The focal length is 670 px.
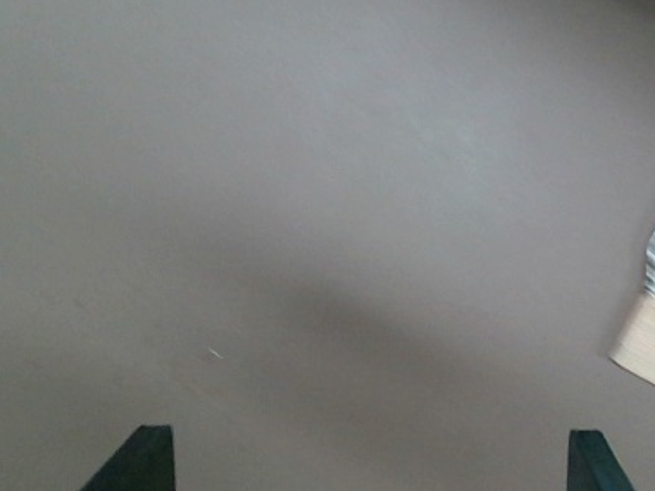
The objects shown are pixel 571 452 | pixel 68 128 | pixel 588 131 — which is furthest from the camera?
pixel 68 128

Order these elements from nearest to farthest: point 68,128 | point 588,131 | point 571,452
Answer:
point 571,452
point 588,131
point 68,128

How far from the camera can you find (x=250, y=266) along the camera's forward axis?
1.829 ft

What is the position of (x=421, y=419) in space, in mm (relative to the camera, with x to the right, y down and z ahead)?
(78, 142, 553)

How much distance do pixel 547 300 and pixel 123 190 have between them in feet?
1.166

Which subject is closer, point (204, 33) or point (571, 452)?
point (571, 452)

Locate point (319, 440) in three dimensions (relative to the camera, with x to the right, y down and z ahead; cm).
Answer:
(-0.5, 15.8, 56.4)

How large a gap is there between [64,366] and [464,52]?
0.413 meters

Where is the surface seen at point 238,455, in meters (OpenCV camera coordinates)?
(-0.070, 0.170, 0.573)

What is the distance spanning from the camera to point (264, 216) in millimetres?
552

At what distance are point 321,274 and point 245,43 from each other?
196 mm

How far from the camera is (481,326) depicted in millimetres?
540

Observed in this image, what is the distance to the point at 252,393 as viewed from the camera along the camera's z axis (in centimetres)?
56.7

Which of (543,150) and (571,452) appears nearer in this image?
(571,452)

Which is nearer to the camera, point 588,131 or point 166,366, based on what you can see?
point 588,131

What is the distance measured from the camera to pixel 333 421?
56.2cm

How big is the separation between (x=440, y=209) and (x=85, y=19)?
32.5cm

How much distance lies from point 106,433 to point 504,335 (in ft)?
1.098

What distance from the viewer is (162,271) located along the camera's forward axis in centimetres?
56.6

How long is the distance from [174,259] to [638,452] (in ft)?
1.351

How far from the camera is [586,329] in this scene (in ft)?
1.741

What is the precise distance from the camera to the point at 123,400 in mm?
580

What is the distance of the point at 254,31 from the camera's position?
21.19 inches
